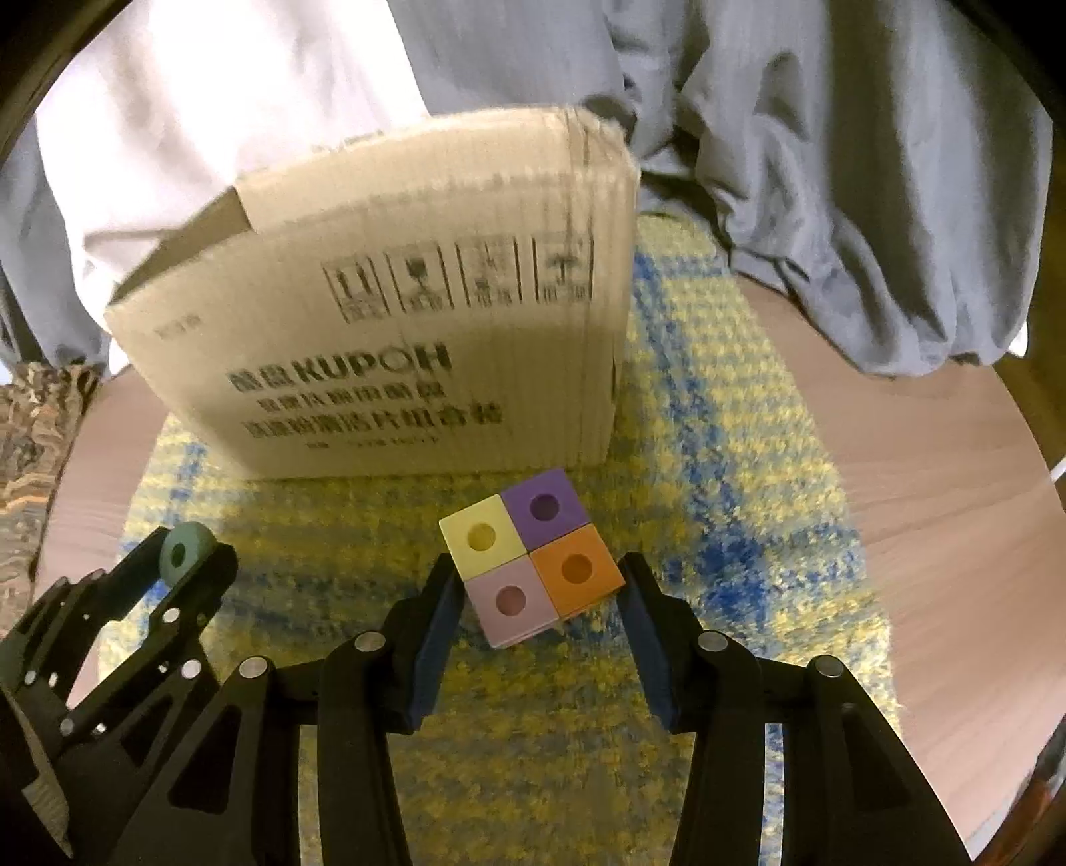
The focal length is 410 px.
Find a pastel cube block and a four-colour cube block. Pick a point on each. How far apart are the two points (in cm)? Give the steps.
Pastel cube block: at (508, 597), depth ~ 10.3 cm
Four-colour cube block: at (531, 557), depth ~ 10.8 cm
Offset in the image plane ~ 1.1 cm
Depth offset = 10.8 - 10.3 = 0.5 cm
Total distance = sqrt(offset in the image plane**2 + depth offset**2) = sqrt(1.1**2 + 0.5**2) = 1.2 cm
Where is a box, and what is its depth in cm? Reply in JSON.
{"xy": [416, 299], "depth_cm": 11.7}
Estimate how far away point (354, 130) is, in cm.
25.7
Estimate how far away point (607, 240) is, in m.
0.102
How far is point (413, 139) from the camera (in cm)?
17.5
